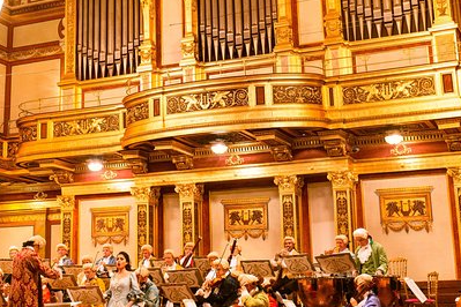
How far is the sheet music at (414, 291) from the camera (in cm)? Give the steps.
Endpoints: (405, 277), (425, 302)
Actual span ≈ 37.8 cm
Span in pixels = sqrt((425 - 405)^2 + (302 - 277)^2) = 32 px
Focal length ≈ 720 px
Distance from the camera = focal length * actual span / span in pixels = 720 * 37.8 / 32 = 850.5 cm
